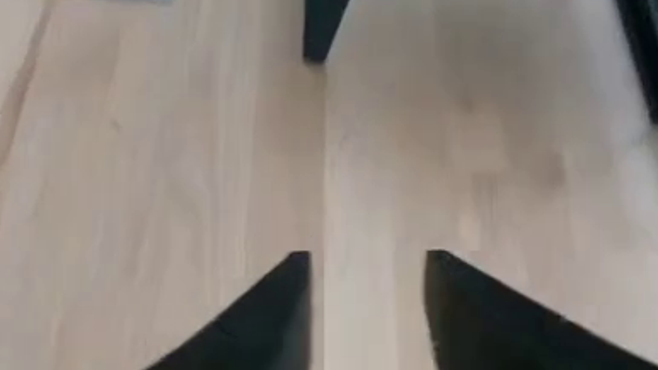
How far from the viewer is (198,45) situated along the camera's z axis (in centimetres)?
37.3

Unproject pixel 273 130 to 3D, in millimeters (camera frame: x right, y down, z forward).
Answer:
(-37, -36, 362)

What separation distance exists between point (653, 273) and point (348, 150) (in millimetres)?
240

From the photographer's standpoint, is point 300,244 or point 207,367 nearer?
point 207,367

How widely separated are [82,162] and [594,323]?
341 mm

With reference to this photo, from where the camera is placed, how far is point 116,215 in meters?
0.31

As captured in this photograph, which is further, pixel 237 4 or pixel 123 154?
pixel 237 4

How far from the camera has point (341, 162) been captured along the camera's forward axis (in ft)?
1.20

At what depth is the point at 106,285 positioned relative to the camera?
0.954ft

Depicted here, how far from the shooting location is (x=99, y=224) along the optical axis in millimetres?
304

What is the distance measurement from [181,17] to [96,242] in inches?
6.71

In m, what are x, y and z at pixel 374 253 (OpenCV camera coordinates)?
(0.028, 0.042, 0.345)

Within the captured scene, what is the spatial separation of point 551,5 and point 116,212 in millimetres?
416

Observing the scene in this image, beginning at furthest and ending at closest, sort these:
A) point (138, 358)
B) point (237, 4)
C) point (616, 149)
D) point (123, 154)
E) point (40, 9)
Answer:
point (616, 149) → point (237, 4) → point (40, 9) → point (123, 154) → point (138, 358)

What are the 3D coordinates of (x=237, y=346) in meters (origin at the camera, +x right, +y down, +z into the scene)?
(-0.011, 0.019, 0.066)

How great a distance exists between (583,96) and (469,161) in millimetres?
140

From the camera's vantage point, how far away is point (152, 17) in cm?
37.2

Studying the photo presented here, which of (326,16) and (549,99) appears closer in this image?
(326,16)

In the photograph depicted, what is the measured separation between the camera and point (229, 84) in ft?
1.20

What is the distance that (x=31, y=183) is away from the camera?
302mm

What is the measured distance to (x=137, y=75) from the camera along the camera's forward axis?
0.35 meters

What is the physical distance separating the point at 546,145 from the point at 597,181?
4.7 cm

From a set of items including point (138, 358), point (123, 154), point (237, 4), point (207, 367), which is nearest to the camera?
point (207, 367)
